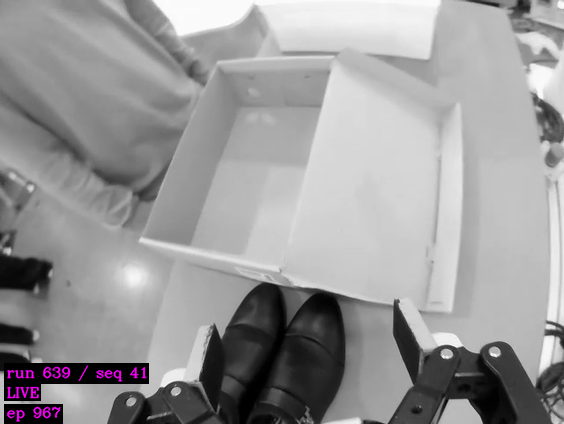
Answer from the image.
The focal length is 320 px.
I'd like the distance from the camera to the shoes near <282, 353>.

Roughly 382 mm.

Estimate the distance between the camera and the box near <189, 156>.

493 mm from the camera.

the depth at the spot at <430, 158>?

Looks like 461 mm.

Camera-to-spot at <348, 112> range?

Approximately 418 mm.

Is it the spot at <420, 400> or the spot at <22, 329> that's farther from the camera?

The spot at <22, 329>, I'd say.

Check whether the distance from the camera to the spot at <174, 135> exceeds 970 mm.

No.

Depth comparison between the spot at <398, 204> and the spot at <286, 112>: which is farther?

It would be the spot at <286, 112>.

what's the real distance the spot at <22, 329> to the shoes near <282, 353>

About 2302 mm, straight-line.

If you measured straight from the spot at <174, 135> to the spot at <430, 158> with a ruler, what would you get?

Close to 501 mm.

